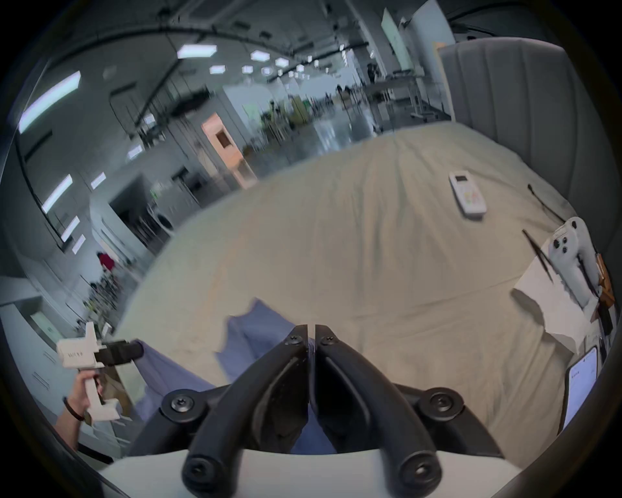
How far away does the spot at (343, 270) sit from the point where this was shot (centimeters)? 32.2 cm
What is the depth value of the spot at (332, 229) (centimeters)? 41.2 cm
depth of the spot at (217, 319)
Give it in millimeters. 382 mm
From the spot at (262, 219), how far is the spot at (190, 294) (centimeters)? 36.5 cm
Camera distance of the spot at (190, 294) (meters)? 0.524 m
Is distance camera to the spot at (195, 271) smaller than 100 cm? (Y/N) Y
